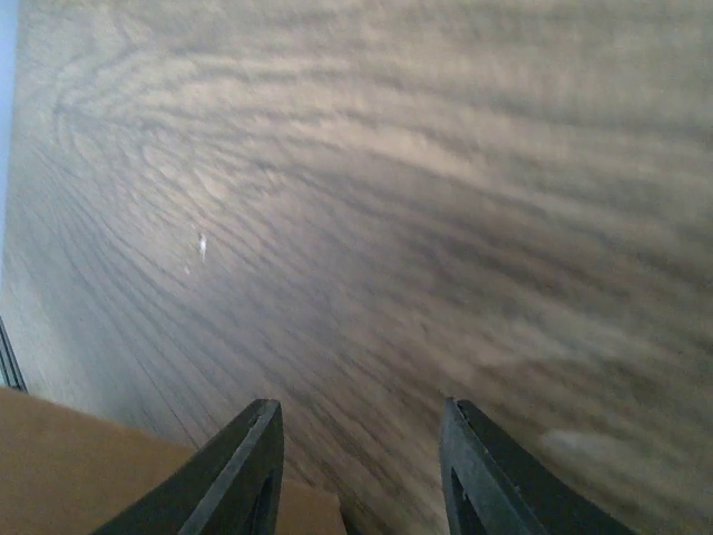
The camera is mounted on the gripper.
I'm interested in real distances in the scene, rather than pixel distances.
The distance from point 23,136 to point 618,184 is 58 centimetres.
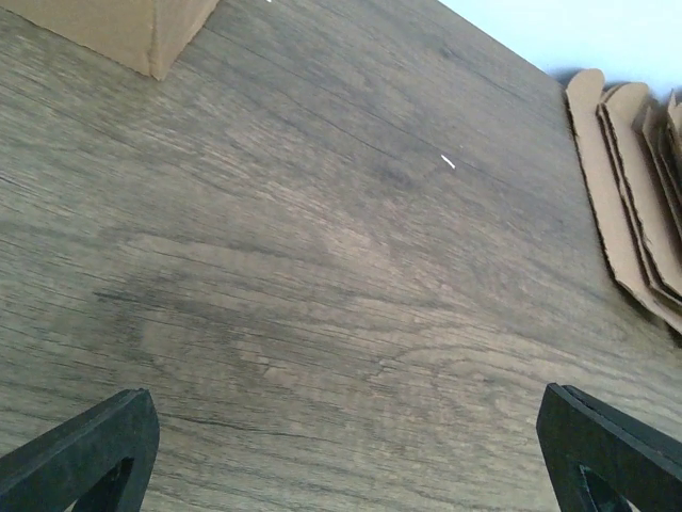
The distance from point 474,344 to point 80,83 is 26 centimetres.
